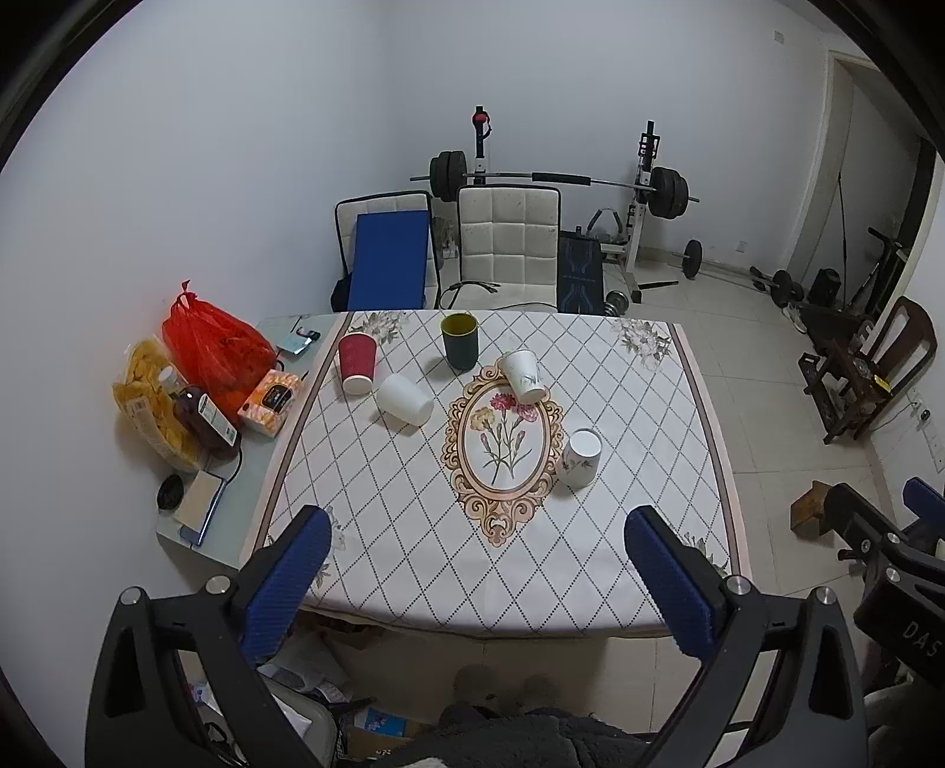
Input: Pulling the box at pixel (269, 402) to centre it in the picture: is the trailing edge its left or right side?
Output: Left
Input: Scanning the image from right to left, is the bottle at pixel (204, 417) passed before the plain white cup at pixel (405, 399)?
Output: No
